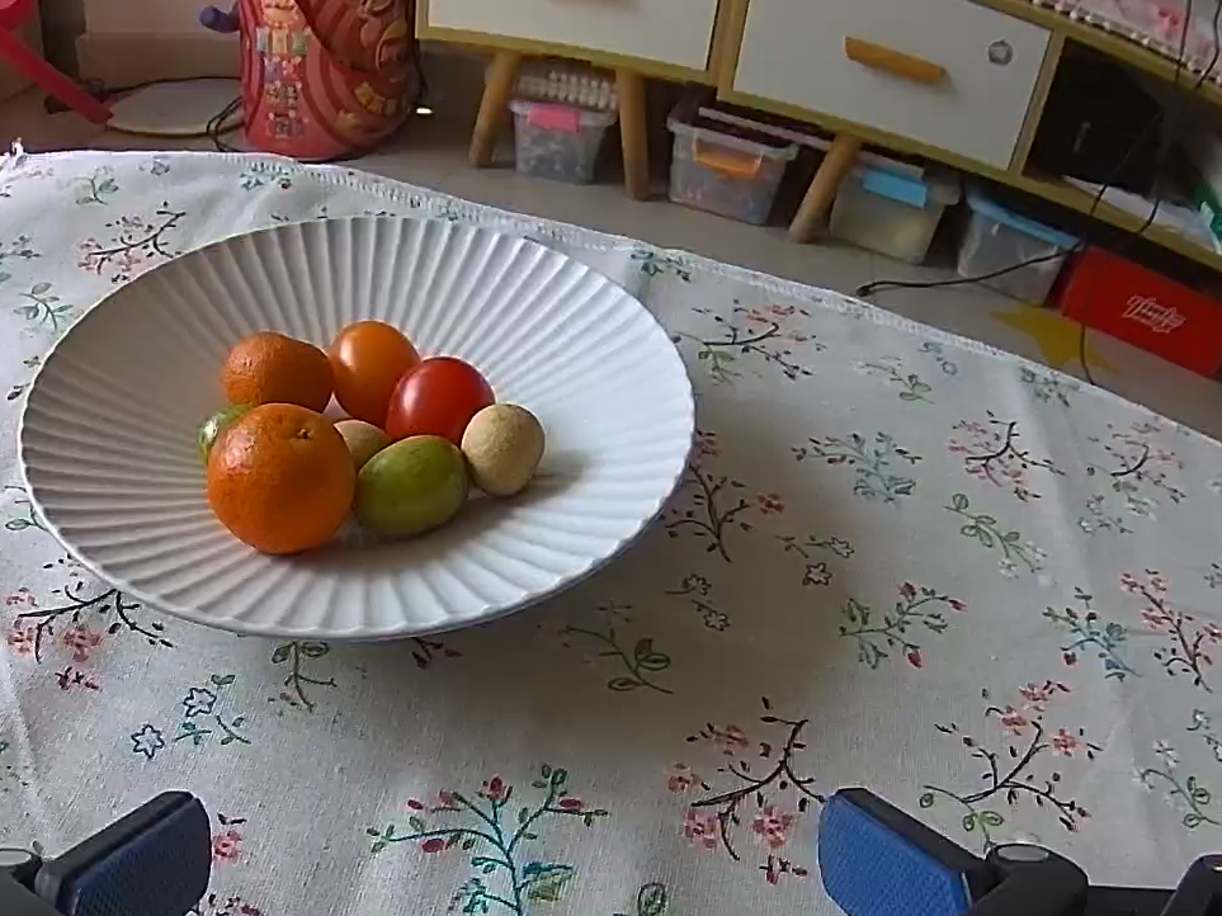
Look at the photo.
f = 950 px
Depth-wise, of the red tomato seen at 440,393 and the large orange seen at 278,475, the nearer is the large orange.
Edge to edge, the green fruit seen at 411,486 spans 3.2 centimeters.
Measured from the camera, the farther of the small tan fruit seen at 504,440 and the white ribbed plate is the white ribbed plate.
